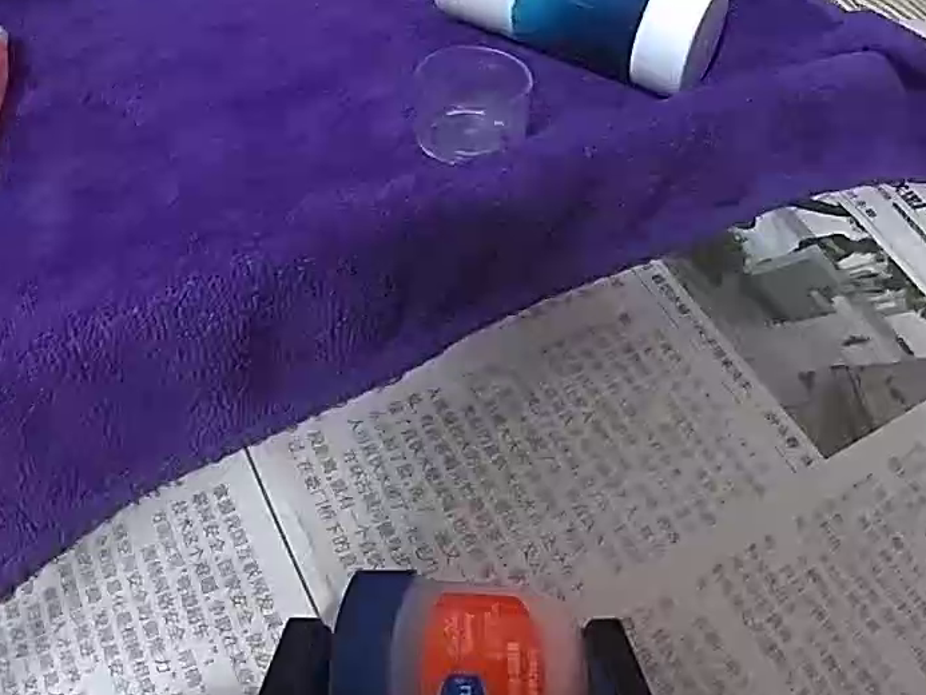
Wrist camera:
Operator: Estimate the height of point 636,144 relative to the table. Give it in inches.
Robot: 1.4
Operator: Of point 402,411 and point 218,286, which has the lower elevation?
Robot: point 402,411
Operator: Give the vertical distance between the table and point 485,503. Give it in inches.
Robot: 0.0
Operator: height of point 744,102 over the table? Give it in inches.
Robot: 1.5
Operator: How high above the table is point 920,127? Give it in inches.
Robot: 0.8
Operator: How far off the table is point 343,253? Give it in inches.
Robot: 1.4
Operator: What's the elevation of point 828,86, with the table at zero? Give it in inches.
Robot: 1.4
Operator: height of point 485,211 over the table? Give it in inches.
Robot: 1.3
